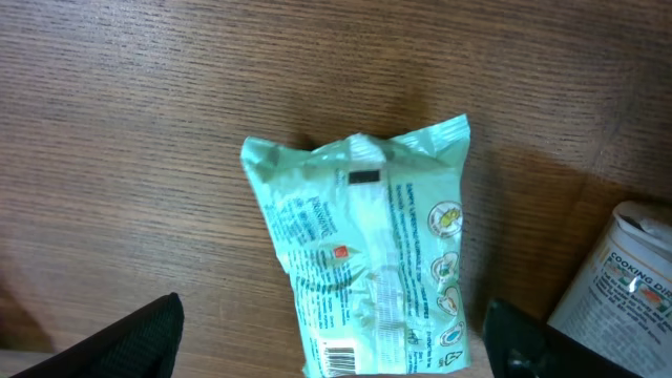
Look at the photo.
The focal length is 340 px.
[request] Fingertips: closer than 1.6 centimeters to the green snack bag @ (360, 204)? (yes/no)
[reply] no
